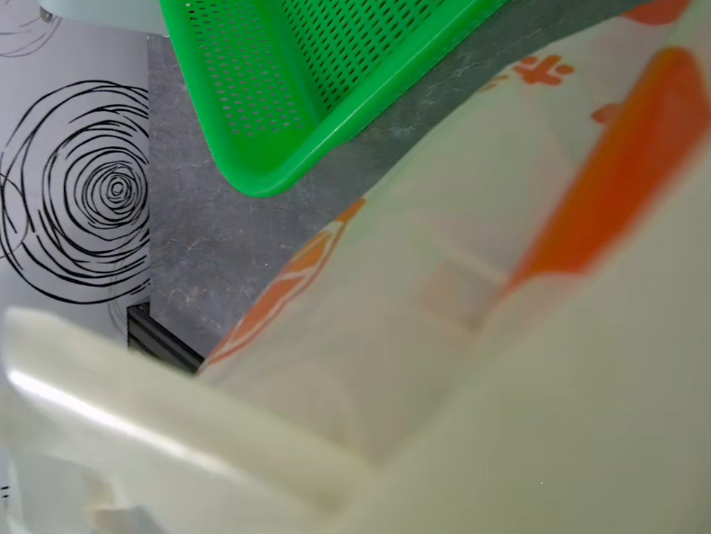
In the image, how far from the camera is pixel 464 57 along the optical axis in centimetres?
33.4

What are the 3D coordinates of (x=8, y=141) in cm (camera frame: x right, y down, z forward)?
(-45.3, -15.2, 55.1)

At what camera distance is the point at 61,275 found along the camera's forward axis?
0.648 m

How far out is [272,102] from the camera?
0.399 m

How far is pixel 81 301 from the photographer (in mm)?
682

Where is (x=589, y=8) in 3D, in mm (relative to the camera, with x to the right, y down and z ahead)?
(123, -132, 286)

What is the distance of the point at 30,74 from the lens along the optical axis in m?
0.551

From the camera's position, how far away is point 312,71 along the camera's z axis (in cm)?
40.9

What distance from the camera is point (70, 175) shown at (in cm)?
62.3

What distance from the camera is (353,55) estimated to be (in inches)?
14.97

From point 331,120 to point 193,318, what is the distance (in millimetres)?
409

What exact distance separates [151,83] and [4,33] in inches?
7.48

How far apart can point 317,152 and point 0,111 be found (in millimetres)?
499

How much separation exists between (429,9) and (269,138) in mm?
145

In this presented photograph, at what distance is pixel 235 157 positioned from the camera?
14.22 inches

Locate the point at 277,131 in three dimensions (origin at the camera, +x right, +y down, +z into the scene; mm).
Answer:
(-66, -104, 391)

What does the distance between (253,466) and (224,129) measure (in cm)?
33.0

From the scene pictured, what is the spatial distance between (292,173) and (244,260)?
8.99 inches
